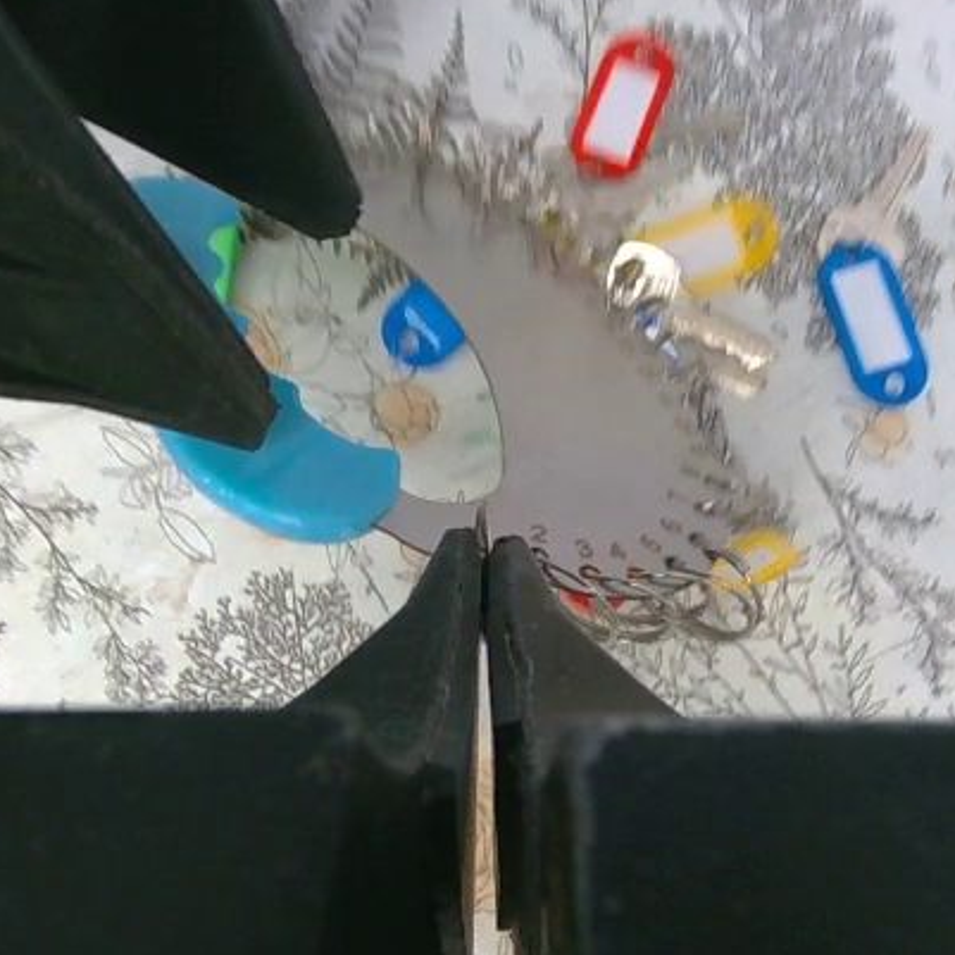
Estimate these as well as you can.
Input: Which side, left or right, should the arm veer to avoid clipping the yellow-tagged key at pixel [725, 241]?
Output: left
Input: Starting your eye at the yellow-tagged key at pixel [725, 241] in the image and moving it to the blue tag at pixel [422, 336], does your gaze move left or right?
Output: left
